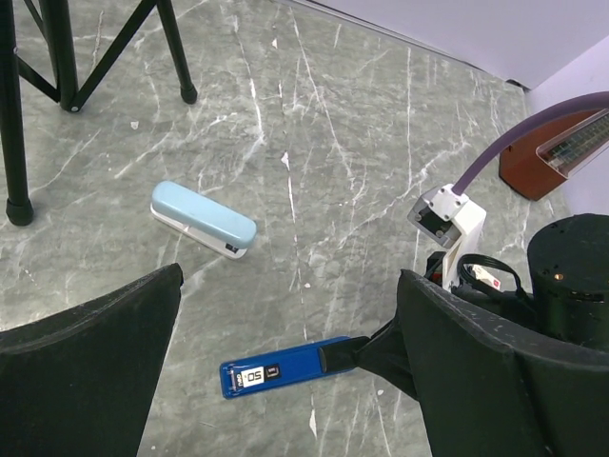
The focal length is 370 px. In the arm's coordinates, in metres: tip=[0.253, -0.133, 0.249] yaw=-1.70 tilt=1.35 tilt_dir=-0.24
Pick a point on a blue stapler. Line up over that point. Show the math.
Blue stapler: at (212, 224)
Where the gripper would land: (183, 348)
Gap right in the picture ≈ 0.002 m
Gap up in the picture ≈ 0.107 m
Picture right, in the arm's axes = (cos(yaw), sin(yaw)) = (cos(-1.70), sin(-1.70)) = (-0.129, -0.992)
Picture up, in the arm's axes = (-sin(yaw), cos(yaw)) = (0.992, -0.129)
Move = gap right × picture right + gap up × picture up = 0.002 × (-0.129, -0.992) + 0.107 × (0.992, -0.129) = (0.106, -0.016) m
New position = tip + move = (0.253, -0.133) + (0.106, -0.016) = (0.359, -0.149) m
Distance to move = √(0.106² + (-0.016)²) = 0.107 m
Lined up already (within 0.02 m)? 0.107 ≥ 0.02, so no
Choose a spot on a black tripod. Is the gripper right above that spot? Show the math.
Black tripod: at (53, 24)
Where the gripper would land: (183, 348)
Gap right in the picture ≈ -0.149 m
Gap up in the picture ≈ 0.212 m
Picture right, in the arm's axes = (cos(yaw), sin(yaw)) = (cos(-1.70), sin(-1.70)) = (-0.129, -0.992)
Picture up, in the arm's axes = (-sin(yaw), cos(yaw)) = (0.992, -0.129)
Move = gap right × picture right + gap up × picture up = -0.149 × (-0.129, -0.992) + 0.212 × (0.992, -0.129) = (0.230, 0.120) m
New position = tip + move = (0.253, -0.133) + (0.230, 0.120) = (0.483, -0.013) m
Distance to move = √(0.230² + 0.120²) = 0.259 m
Lined up (within 0.02 m)? 0.259 ≥ 0.02, so no
